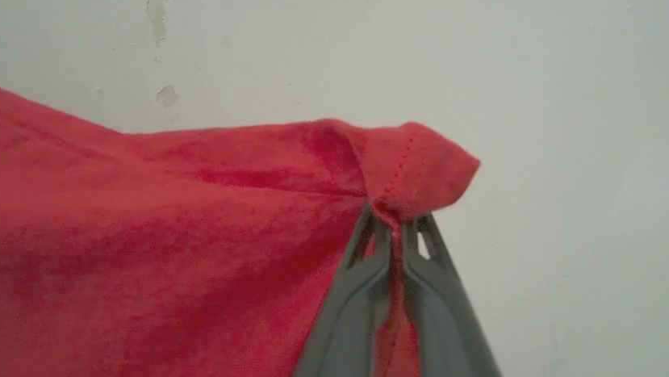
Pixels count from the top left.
In terms of distance to the camera, between the spot at pixel (595, 31) and the spot at pixel (204, 61) the larger belongs to the spot at pixel (204, 61).
The segment joining the spot at pixel (660, 238) and the spot at pixel (661, 301) has a length of 0.043 m.
The camera is separated from the spot at pixel (661, 301) by 0.243 m.
The Euclidean distance from the spot at pixel (595, 31) to the spot at pixel (620, 40) measures 0.019 m.
The camera is separated from the spot at pixel (643, 359) by 0.243 m.
The spot at pixel (637, 115) lies at a distance from the spot at pixel (204, 61) of about 0.331 m.
From the lens, the spot at pixel (620, 40) is about 0.252 m away.
The camera depth at the spot at pixel (660, 238) is 0.245 m.
